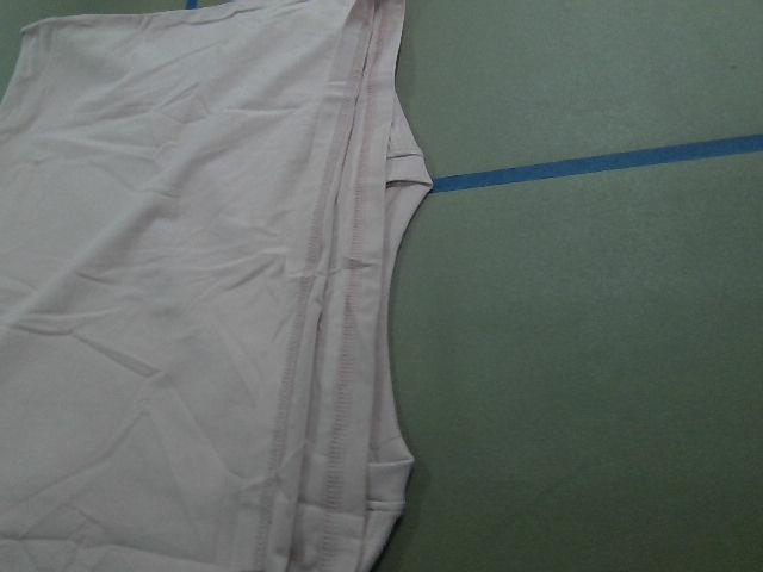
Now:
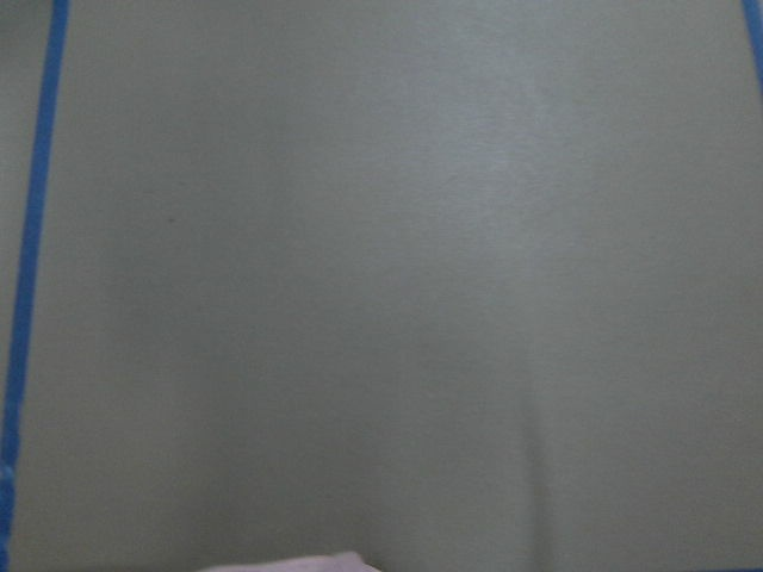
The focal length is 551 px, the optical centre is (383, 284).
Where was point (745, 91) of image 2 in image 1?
out of view
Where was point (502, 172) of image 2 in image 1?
out of view
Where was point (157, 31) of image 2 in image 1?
out of view
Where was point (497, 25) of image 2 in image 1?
out of view
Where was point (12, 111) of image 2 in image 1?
out of view
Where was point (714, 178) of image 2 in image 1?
out of view
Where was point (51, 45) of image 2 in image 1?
out of view
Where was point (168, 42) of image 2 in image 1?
out of view
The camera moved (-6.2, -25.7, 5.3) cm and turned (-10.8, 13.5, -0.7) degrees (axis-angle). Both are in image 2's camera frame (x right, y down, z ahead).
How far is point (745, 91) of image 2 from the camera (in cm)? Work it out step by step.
In image 1: out of view, so can't triangulate
Estimated depth ~ 30.4 cm
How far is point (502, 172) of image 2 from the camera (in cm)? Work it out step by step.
In image 1: out of view, so can't triangulate
Estimated depth ~ 29.6 cm
